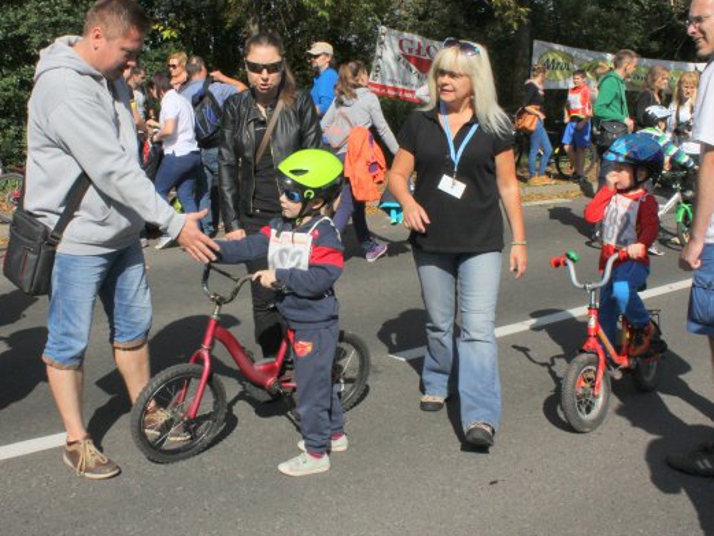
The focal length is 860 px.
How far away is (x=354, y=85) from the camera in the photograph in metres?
8.35

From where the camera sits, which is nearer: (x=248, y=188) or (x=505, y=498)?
(x=505, y=498)

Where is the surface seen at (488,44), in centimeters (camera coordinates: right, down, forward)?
(365, -620, 2368)

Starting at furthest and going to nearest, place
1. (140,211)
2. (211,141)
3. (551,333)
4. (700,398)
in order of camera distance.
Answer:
(211,141) > (551,333) > (700,398) > (140,211)

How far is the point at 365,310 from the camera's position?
672 centimetres

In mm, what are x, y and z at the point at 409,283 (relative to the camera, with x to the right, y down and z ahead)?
(463, 134, 7611)

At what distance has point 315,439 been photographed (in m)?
3.90

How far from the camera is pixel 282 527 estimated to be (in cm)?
347

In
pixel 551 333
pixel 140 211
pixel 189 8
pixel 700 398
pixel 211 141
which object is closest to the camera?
pixel 140 211

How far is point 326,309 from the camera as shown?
3.86 metres

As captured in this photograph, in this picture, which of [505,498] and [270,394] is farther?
[270,394]

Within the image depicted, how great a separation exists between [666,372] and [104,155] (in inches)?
147

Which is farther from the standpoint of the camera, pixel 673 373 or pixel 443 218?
pixel 673 373

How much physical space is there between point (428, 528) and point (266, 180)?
207 cm

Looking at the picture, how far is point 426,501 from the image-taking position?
3.69 metres

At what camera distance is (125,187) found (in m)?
3.49

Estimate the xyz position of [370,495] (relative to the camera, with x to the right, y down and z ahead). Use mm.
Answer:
(60, 988, 3736)

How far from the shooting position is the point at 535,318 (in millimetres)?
6546

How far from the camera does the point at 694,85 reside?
1051 centimetres

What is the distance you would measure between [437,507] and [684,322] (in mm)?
3652

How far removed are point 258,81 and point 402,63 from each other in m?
10.5

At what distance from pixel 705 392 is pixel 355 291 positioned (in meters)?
3.12

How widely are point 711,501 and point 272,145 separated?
107 inches
